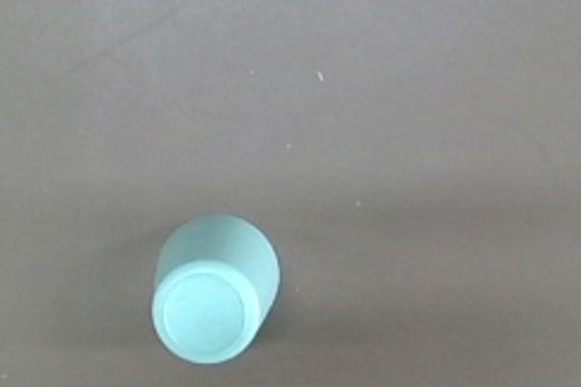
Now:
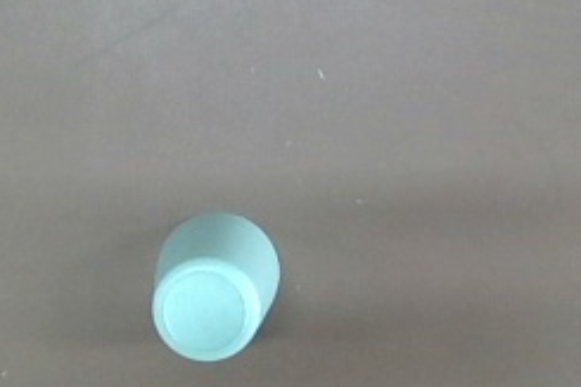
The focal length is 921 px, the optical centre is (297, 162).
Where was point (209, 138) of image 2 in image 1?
[209, 141]
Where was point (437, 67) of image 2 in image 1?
[437, 69]
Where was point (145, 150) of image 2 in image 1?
[145, 152]
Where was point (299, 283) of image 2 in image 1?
[299, 285]
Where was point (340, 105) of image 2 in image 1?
[340, 107]
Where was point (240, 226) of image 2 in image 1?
[240, 229]
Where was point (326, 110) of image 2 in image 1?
[325, 112]
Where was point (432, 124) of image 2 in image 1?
[432, 126]
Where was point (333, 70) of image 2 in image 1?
[332, 72]
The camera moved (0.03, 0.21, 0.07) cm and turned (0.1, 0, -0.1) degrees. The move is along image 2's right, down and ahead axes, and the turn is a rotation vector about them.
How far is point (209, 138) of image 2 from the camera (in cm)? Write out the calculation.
In image 1: (209, 141)
Lens distortion: small
Corrected for the turn = (209, 141) rotated by (-0.1, 0, 0.1) degrees = (209, 142)
Shift in y = 142 - 138 = 4 px, too small to triangulate
Depth ≈ 55.1 cm
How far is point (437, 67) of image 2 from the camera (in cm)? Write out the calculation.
In image 1: (437, 69)
Lens distortion: small
Corrected for the turn = (437, 69) rotated by (-0.1, 0, 0.1) degrees = (437, 71)
Shift in y = 71 - 67 = 4 px, too small to triangulate
Depth ≈ 54.6 cm
